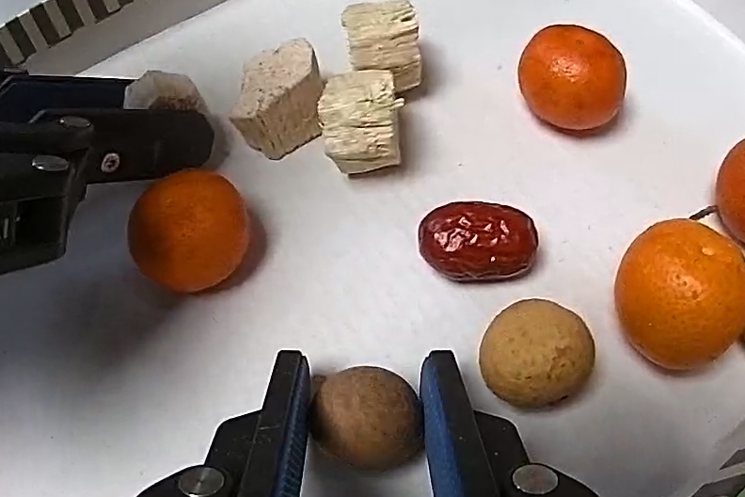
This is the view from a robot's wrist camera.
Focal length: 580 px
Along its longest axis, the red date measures 3 cm.
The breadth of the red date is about 2 cm.
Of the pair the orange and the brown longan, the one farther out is the orange.
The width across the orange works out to 3 cm.
